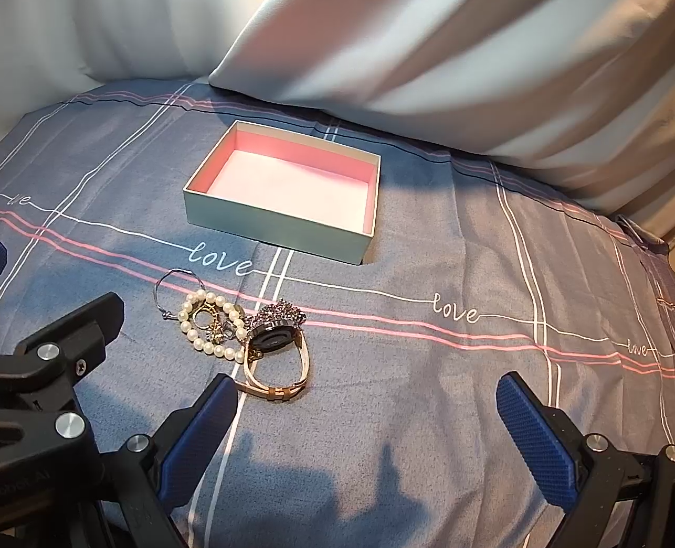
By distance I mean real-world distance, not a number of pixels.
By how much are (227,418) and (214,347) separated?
0.161m

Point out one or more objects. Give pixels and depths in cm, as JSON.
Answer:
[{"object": "gold-strapped watch", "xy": [272, 357], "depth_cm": 26.2}]

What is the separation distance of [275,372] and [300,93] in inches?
15.17

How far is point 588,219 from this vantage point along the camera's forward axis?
20.39 inches

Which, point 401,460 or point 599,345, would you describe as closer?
point 401,460

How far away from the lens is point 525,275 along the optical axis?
0.375 metres

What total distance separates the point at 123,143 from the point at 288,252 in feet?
1.110

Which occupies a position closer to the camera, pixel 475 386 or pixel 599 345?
pixel 475 386

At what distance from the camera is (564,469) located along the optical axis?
0.181ft

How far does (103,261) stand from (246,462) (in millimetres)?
241

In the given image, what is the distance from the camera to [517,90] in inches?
13.33

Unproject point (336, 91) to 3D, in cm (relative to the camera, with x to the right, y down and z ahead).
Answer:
(-0.6, -25.2, 39.5)

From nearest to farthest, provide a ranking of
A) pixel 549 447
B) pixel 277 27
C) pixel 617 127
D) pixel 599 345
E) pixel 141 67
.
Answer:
pixel 549 447 < pixel 277 27 < pixel 599 345 < pixel 617 127 < pixel 141 67

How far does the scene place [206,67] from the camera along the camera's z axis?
19.69 inches

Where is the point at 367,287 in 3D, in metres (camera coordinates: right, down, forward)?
(0.030, 0.014, 0.326)

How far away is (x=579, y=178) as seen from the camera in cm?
49.6

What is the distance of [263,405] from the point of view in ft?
0.757

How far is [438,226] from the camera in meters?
0.401
